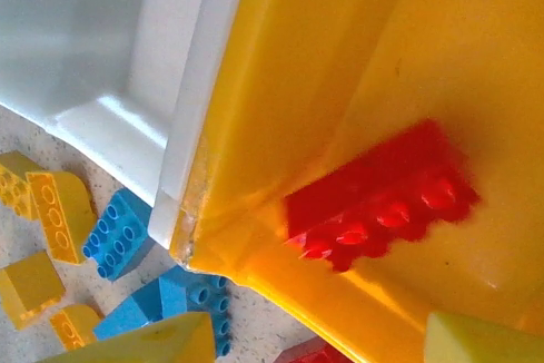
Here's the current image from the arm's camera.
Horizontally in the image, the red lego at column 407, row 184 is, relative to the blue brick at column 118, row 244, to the right.
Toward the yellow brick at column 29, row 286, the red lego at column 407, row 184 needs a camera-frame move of 24.7 centimetres to the left, 8.4 centimetres down and 19.5 centimetres forward.
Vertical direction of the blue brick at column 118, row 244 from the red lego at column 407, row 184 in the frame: down
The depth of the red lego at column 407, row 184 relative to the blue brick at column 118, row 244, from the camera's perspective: closer.
